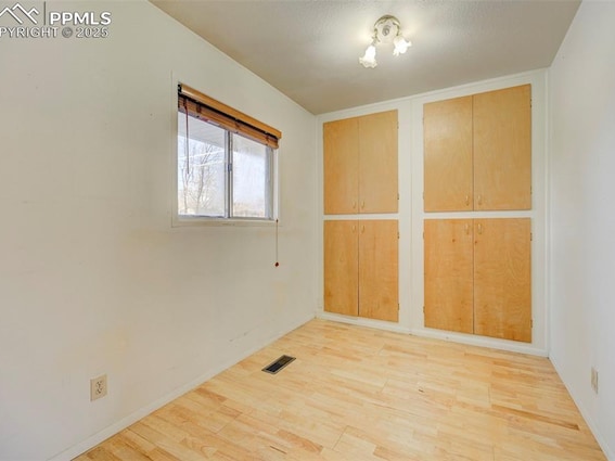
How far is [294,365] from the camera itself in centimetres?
230

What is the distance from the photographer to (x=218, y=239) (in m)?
2.21

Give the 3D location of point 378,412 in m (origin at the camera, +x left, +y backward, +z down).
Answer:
(-0.43, -1.69, 1.10)

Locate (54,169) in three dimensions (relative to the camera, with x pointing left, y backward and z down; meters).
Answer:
(1.16, -1.38, -0.28)

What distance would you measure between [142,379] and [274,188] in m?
1.84

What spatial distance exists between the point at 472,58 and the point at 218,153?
2149 mm

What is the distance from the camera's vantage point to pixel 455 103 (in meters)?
2.67

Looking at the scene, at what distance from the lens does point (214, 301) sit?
7.16 feet

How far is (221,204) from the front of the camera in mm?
2312

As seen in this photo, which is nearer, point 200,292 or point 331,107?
point 200,292

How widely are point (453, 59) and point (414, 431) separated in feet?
8.60

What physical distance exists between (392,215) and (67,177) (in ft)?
8.57

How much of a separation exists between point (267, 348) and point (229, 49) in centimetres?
251

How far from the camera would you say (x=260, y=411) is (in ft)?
5.69

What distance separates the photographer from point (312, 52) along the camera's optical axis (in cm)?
217

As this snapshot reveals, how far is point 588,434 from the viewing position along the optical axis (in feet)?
4.67

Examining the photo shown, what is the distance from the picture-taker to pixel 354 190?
323cm

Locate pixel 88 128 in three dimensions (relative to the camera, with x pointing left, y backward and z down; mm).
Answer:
(1099, -1492, -515)

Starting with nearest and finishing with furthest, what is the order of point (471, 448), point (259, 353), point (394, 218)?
point (471, 448), point (259, 353), point (394, 218)

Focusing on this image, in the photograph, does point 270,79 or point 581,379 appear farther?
point 270,79

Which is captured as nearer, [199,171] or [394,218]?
[199,171]

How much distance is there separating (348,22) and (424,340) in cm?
276

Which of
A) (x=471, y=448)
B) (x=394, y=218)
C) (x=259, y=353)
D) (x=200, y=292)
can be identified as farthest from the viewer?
(x=394, y=218)
